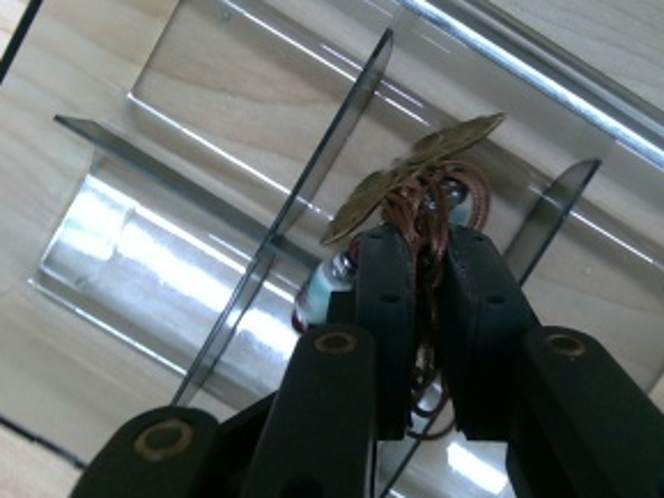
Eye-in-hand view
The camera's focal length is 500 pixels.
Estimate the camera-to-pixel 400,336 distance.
Roughly 7.7 centimeters.
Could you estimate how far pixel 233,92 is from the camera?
Roughly 14.6 centimeters.
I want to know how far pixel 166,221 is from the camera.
Maybe 15.4 centimeters.
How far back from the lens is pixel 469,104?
About 13.8 centimeters.
